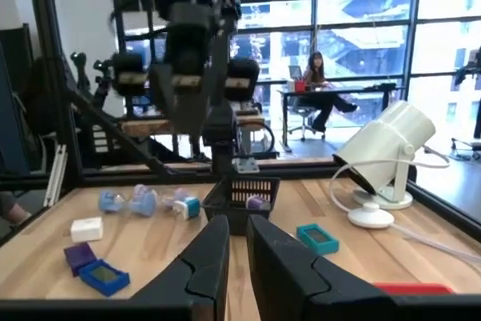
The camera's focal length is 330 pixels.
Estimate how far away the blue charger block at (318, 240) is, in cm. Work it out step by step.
Physical size ≈ 6.3 cm
Edges: (301, 226), (333, 252)
Apparent size = √((333 − 301)² + (252 − 226)²) = 41 px
Depth = focal length × physical size / apparent size = 330 × 6.3 / 41 = 50.7 cm
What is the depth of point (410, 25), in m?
4.100
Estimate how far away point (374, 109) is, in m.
4.114
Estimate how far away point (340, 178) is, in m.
0.749
